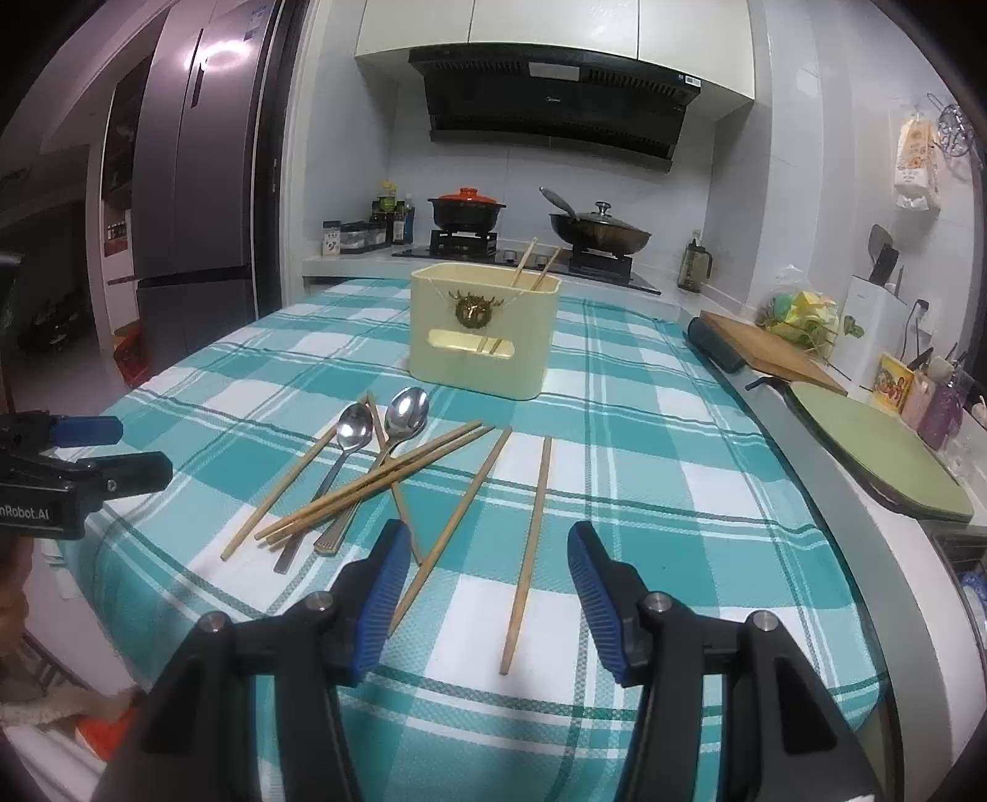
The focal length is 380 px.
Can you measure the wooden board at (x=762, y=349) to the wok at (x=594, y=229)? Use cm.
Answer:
61.5 cm
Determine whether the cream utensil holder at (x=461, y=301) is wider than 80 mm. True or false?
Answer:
true
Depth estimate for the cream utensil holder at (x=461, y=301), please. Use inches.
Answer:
14.8 in
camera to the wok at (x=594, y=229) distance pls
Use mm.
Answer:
920 mm
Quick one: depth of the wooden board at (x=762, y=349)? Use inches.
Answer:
19.6 in
